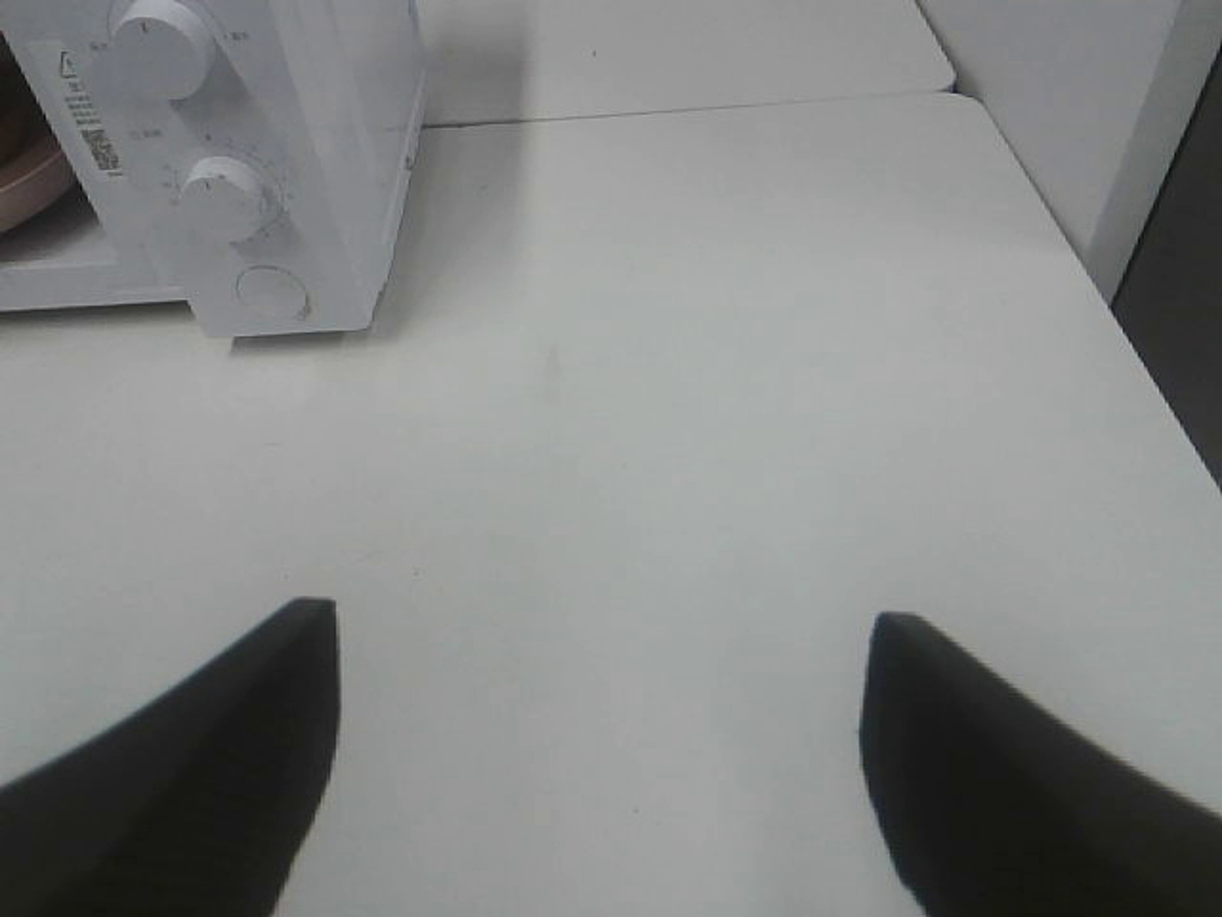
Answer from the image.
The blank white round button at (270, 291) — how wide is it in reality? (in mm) 36 mm
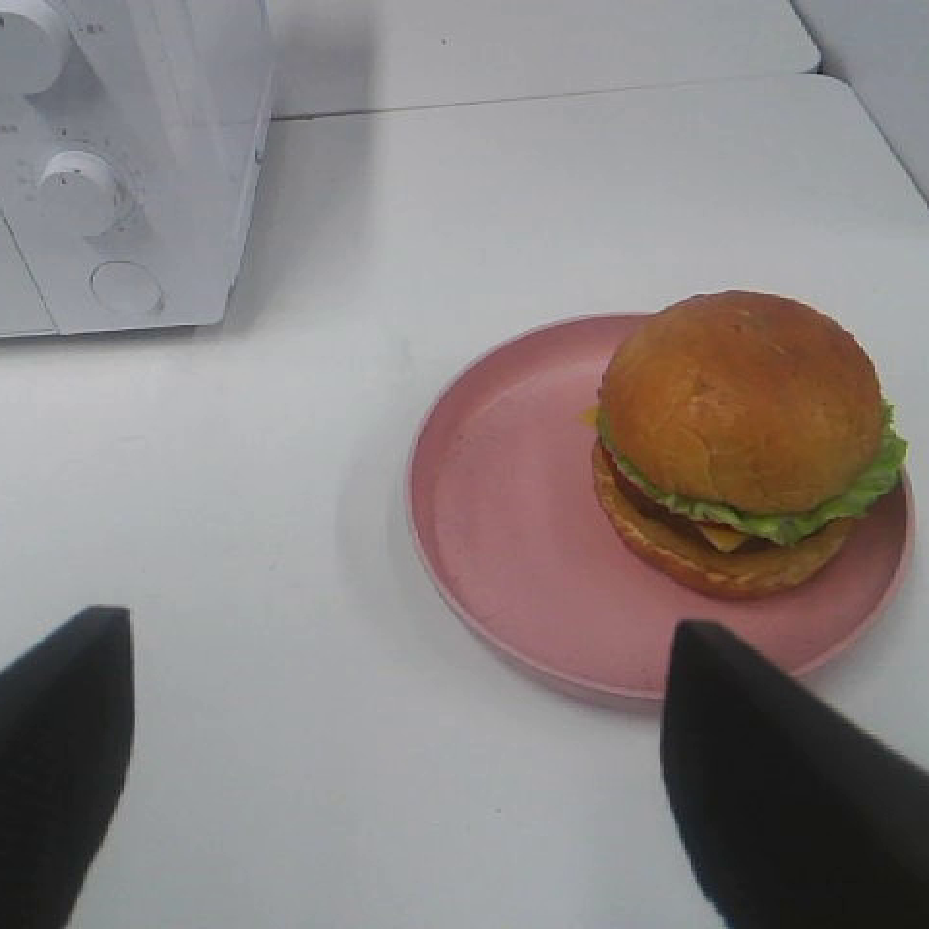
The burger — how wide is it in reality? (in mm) 115 mm
